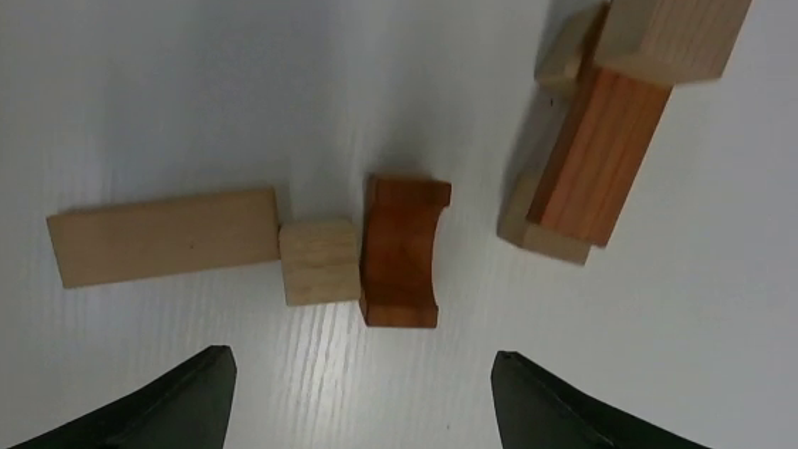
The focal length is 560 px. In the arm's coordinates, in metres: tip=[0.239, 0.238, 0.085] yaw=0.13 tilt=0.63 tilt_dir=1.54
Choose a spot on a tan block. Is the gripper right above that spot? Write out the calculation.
Tan block: pixel (318, 250)
Going straight down, the gripper lands at: (337, 299)
Gap right in the image ≈ -0.006 m
Gap up in the image ≈ 0.020 m
Image right, in the arm's axes = (cos(yaw), sin(yaw)) = (cos(0.13), sin(0.13)) = (0.992, 0.130)
Image up, in the arm's axes = (-sin(yaw), cos(yaw)) = (-0.130, 0.992)
Move = gap right × image right + gap up × image up = -0.006 × (0.992, 0.130) + 0.020 × (-0.130, 0.992) = (-0.009, 0.019) m
Goal = tip + move = (0.239, 0.238) + (-0.009, 0.019) = (0.230, 0.257) m
Distance to move = √((-0.009)² + 0.019²) = 0.021 m
Lined up (within 0.02 m)? 0.021 ≥ 0.02, so no
